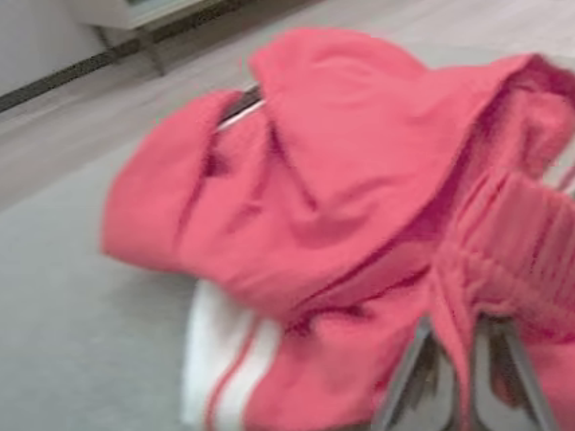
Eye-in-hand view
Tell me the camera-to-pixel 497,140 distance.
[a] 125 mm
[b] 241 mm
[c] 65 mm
b
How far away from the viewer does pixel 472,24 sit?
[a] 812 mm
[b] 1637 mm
b
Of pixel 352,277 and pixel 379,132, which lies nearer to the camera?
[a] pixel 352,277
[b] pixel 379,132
a
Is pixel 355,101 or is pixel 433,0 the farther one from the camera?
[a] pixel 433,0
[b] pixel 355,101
a
